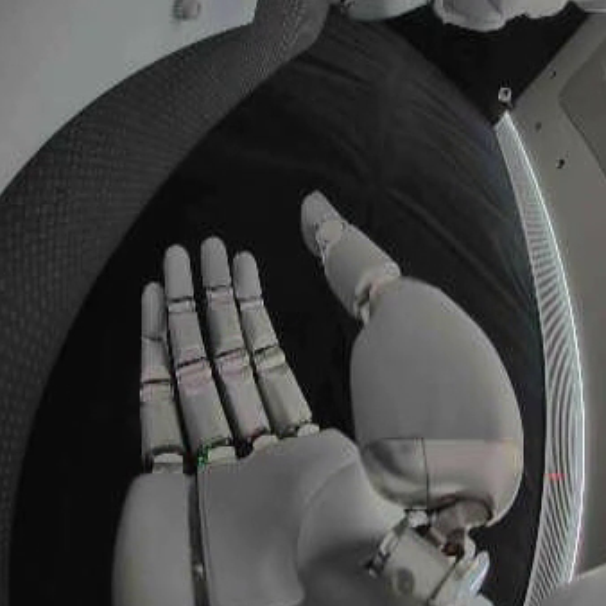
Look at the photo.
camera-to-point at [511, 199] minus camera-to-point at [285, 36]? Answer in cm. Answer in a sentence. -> The difference in camera distance, the point at [511, 199] minus the point at [285, 36], is 111.4 centimetres.
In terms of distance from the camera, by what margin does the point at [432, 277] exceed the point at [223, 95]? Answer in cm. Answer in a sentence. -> Measured from the camera, the point at [432, 277] sits behind the point at [223, 95] by 56.0 centimetres.
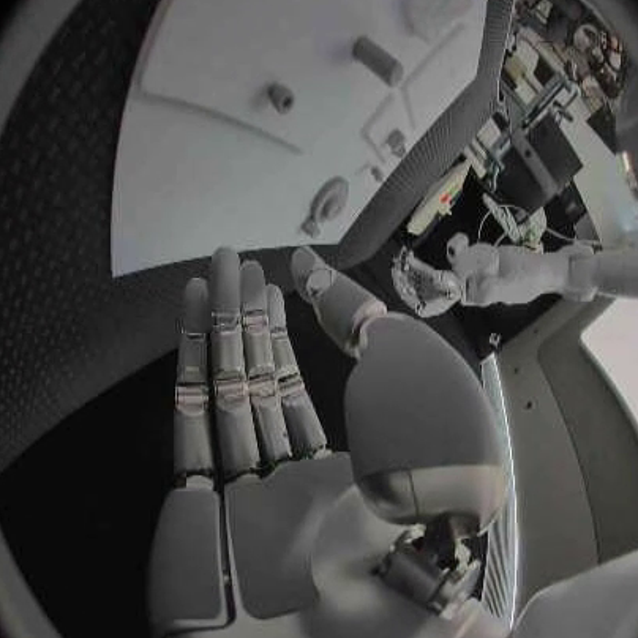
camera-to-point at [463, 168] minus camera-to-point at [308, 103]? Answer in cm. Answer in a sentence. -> The difference in camera distance, the point at [463, 168] minus the point at [308, 103], is 93.3 centimetres.
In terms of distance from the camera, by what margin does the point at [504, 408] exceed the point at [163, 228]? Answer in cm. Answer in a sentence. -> Measured from the camera, the point at [504, 408] sits behind the point at [163, 228] by 162.7 centimetres.
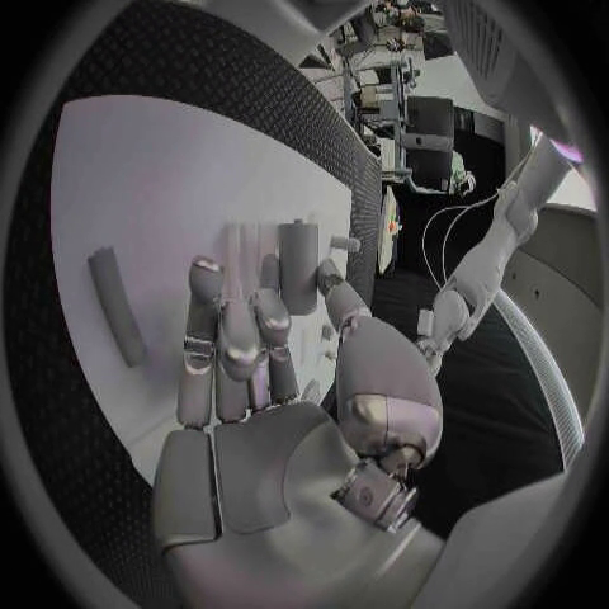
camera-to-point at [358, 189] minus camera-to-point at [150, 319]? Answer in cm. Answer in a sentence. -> The difference in camera distance, the point at [358, 189] minus the point at [150, 319], is 26.4 centimetres.
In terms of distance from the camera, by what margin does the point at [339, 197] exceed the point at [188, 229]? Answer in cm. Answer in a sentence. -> Measured from the camera, the point at [339, 197] sits behind the point at [188, 229] by 17.2 centimetres.
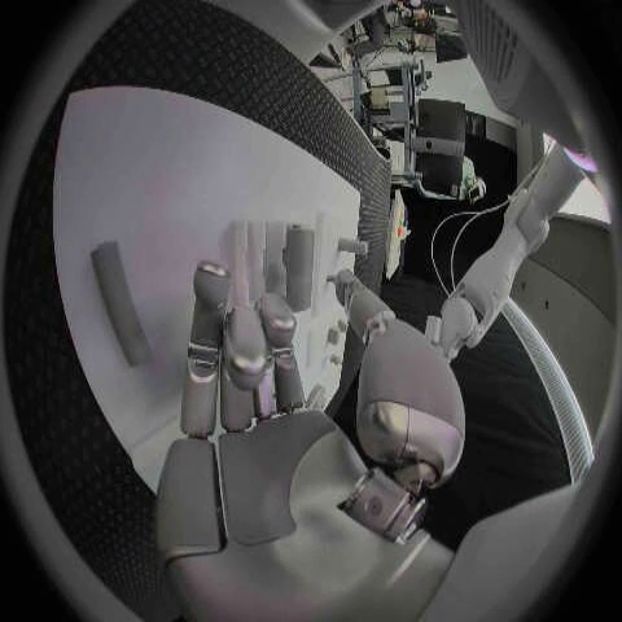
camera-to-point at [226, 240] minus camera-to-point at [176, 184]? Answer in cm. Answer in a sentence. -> The difference in camera distance, the point at [226, 240] minus the point at [176, 184], is 3.7 centimetres.
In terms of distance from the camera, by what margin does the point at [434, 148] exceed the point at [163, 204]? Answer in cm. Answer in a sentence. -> Measured from the camera, the point at [434, 148] sits behind the point at [163, 204] by 63.8 centimetres.
